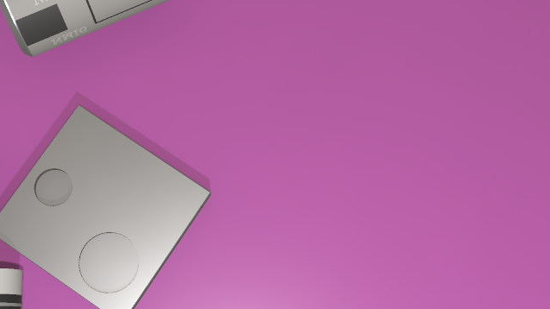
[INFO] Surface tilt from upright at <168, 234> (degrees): 90 degrees
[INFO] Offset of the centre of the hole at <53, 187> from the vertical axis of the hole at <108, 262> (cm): 6.1 cm
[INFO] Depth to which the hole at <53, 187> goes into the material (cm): 0.5 cm
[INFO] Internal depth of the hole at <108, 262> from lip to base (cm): 0.3 cm
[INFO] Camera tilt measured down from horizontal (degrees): 78 degrees
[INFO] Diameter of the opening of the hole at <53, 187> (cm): 2.5 cm
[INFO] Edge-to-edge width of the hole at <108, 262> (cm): 3.8 cm
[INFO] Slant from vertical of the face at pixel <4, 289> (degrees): 42 degrees
